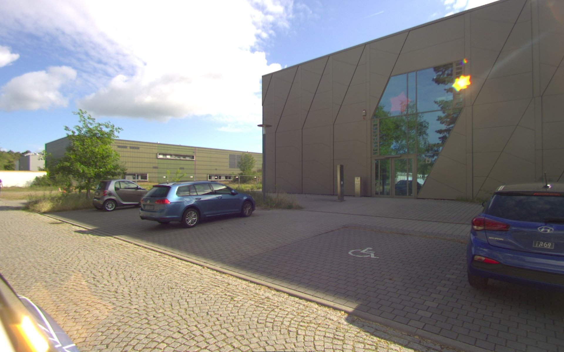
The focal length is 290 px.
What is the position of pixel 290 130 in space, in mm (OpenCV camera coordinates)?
(1035, -3451, 23212)

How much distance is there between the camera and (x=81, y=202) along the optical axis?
15.8 m

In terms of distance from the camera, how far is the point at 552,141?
13.3 metres

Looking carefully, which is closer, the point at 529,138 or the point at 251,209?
the point at 251,209

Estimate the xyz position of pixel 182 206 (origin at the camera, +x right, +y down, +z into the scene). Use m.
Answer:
(-3.01, 0.95, 9.27)

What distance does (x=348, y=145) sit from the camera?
19946 mm

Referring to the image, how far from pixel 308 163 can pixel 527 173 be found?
1257cm

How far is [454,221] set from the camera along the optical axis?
30.9ft

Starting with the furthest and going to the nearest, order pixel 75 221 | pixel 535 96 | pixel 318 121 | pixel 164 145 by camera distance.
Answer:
1. pixel 164 145
2. pixel 318 121
3. pixel 535 96
4. pixel 75 221

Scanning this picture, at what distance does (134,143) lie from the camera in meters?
69.8

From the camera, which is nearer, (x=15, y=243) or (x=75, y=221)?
(x=15, y=243)

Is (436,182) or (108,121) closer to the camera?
(436,182)

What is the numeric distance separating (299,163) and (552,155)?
1421cm

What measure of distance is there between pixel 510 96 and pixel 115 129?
21.5m

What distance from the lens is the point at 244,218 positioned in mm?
11154

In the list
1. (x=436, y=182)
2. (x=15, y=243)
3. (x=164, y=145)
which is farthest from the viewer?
(x=164, y=145)

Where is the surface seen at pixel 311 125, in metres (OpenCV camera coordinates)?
(2.54, -3.64, 21.94)

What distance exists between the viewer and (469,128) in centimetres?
1535

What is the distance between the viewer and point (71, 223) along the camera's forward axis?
1125 centimetres

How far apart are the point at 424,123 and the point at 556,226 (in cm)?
4239

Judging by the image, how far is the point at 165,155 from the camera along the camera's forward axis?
7526 centimetres

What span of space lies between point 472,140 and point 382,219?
886cm

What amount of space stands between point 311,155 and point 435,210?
429 inches
